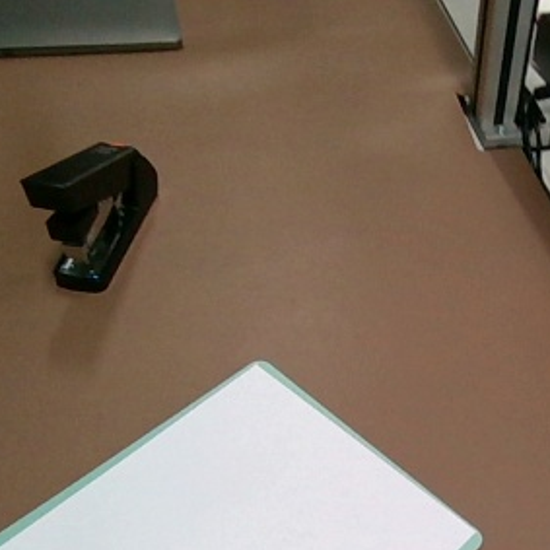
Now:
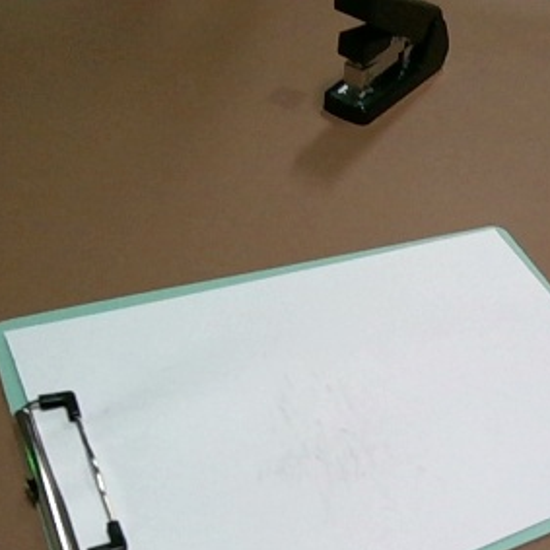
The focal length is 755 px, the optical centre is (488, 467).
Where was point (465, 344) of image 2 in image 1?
[264, 497]
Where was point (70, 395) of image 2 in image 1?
out of view
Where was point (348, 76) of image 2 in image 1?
[70, 251]
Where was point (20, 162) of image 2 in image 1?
out of view
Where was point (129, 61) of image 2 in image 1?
out of view
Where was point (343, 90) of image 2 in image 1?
[69, 264]
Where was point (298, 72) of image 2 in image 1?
[18, 251]
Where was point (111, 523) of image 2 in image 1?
out of view
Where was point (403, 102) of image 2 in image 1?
[132, 249]
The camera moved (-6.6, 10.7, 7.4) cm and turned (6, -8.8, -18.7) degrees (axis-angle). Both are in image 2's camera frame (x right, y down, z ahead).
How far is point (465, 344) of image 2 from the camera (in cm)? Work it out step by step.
In image 1: (264, 497)
Lens distortion: small
With the camera's turn undone = (264, 497) rotated by (-6, 8.8, 18.7) degrees = (372, 520)
Parallax in y = 520 - 344 = 176 px
Pixels from centre = 520 - 467 = 53 px
Depth = (focal length * move down - pixels from centre * move ahead) / parallax = (755 * 10.7 - 53 * 7.4) / 176 = (8078.5 - 392.2) / 176 = 7686.3 / 176 = 43.7 cm
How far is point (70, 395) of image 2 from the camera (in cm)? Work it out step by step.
In image 1: out of view, so can't triangulate
Depth ≈ 35.6 cm
